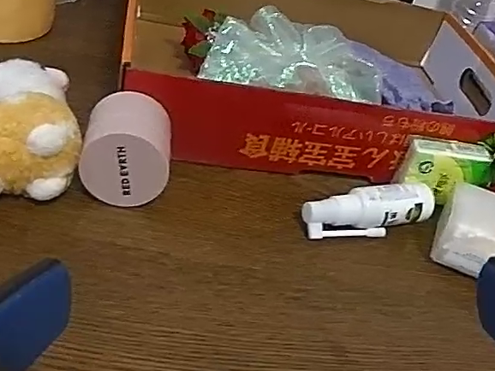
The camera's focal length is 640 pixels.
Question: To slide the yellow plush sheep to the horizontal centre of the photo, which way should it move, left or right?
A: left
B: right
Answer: B

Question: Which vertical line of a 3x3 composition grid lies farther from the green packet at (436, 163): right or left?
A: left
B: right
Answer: A

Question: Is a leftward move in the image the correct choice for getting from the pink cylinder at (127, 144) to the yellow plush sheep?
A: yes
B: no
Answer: A

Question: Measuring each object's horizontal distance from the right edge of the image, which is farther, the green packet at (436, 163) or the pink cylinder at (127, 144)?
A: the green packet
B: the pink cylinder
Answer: B

